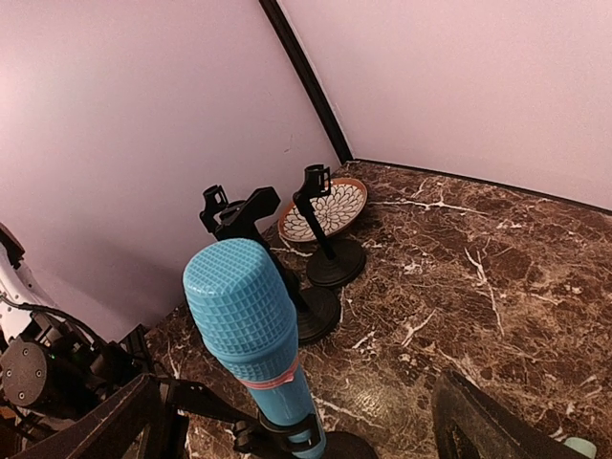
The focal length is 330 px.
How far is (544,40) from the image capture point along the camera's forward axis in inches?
12.63

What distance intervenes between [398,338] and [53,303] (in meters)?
0.560

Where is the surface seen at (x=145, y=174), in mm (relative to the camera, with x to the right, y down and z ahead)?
(-332, -123, 661)

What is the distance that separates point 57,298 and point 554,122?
1.036 meters

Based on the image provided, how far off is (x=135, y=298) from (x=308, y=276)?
0.437m

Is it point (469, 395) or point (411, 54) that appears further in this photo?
point (411, 54)

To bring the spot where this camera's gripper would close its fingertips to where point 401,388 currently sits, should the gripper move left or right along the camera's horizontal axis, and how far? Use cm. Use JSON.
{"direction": "right", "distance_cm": 12.8}

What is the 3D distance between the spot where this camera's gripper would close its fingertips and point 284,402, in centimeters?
8.2

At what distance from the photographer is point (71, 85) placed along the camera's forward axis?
51.8 centimetres

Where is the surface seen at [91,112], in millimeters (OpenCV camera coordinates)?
(-428, -245, 559)

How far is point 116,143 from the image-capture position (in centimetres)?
60.8

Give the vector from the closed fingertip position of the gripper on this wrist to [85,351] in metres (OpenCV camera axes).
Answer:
(-0.223, 0.075, 0.186)

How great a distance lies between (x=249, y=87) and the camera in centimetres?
73.9

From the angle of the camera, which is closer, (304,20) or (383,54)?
(383,54)

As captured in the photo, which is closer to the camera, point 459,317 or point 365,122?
point 459,317

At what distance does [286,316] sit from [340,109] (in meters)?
0.784

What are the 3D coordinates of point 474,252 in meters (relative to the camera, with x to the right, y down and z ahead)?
(0.277, 0.035, 0.461)

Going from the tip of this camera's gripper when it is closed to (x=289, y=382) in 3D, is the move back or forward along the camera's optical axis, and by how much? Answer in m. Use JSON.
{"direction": "forward", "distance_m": 0.059}

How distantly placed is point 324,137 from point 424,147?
1.020 ft

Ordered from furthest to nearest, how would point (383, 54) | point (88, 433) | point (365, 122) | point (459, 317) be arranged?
point (365, 122) → point (383, 54) → point (459, 317) → point (88, 433)

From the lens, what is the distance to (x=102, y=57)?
0.538 meters

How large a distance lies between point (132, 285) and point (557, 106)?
0.916 meters

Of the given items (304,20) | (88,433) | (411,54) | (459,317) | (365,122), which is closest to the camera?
(88,433)

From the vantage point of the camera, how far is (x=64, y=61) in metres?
0.494

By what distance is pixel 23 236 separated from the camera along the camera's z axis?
53.3 centimetres

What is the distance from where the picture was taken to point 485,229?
48.3 centimetres

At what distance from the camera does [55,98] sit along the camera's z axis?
50.8cm
